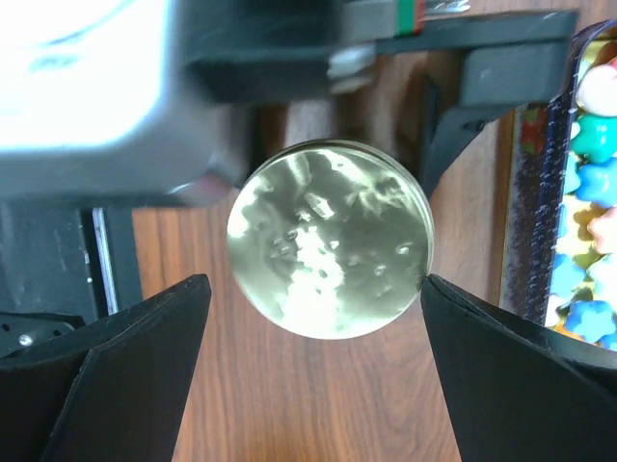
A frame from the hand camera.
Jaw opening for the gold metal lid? 82 mm.
